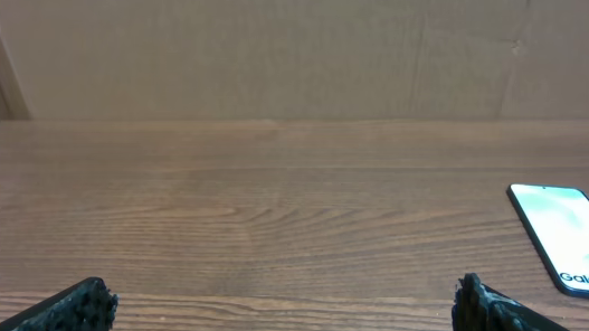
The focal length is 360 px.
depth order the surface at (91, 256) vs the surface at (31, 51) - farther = The surface at (31, 51).
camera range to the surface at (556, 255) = 32.5 cm.
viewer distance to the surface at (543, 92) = 58.8 cm.
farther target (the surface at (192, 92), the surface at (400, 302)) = The surface at (192, 92).
